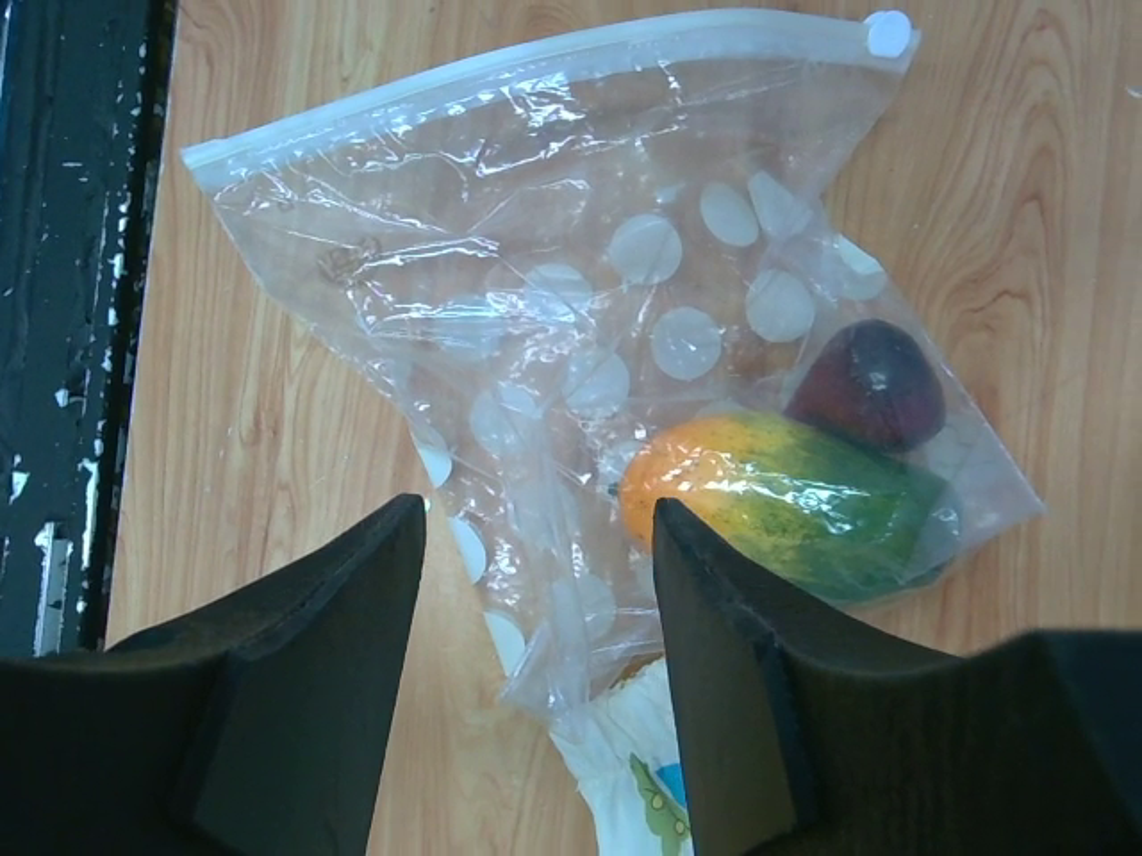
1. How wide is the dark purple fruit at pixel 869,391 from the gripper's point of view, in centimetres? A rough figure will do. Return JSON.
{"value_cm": 5}
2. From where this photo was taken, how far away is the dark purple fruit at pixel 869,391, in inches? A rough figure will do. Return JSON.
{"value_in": 10}
